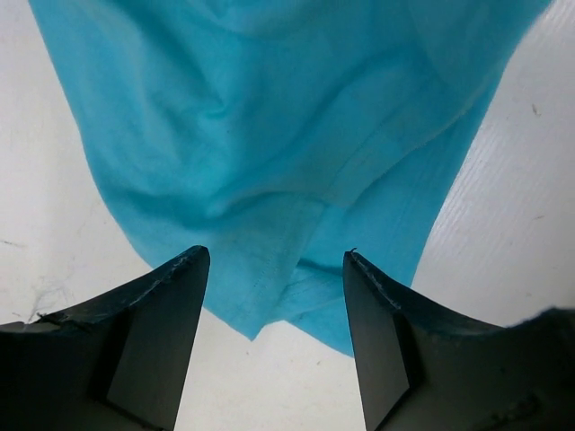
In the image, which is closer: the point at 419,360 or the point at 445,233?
the point at 419,360

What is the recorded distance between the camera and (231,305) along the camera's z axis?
238 mm

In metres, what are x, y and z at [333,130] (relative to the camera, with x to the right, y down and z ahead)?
(0.024, -0.046, 0.185)

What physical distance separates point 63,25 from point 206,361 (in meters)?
0.229

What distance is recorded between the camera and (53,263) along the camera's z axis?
9.54 inches

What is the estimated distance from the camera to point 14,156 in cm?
21.4

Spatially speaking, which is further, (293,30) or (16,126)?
(16,126)

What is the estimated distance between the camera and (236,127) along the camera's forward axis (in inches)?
7.48

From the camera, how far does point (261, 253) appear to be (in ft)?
0.717

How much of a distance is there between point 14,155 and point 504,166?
0.283 metres

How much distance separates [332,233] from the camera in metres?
0.209

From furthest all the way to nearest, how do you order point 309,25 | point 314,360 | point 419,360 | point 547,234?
1. point 314,360
2. point 547,234
3. point 309,25
4. point 419,360

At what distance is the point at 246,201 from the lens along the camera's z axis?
0.205 m

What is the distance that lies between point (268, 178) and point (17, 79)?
5.94 inches

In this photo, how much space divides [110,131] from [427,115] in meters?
0.173

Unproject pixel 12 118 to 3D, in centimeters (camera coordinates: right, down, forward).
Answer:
(-16.1, -5.9, 20.5)

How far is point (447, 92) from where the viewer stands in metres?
0.172

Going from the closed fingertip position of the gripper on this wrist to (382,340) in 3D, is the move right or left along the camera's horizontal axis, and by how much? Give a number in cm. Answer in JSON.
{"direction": "right", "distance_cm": 3.0}

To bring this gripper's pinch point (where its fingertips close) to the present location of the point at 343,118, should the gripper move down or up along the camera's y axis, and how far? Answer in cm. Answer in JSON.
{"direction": "up", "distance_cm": 6.8}

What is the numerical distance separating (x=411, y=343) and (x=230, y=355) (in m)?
0.213

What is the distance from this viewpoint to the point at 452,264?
20.9 cm

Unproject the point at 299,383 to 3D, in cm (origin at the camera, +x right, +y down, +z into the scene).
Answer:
(0.9, 12.2, 25.9)

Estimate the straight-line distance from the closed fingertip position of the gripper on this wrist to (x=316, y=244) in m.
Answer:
0.068

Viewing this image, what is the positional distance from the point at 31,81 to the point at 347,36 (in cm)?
17.4

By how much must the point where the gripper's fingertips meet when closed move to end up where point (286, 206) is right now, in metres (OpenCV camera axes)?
(0.005, -0.024, 0.055)

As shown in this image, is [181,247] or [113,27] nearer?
[113,27]

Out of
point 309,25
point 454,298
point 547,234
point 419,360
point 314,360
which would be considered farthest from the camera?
point 314,360
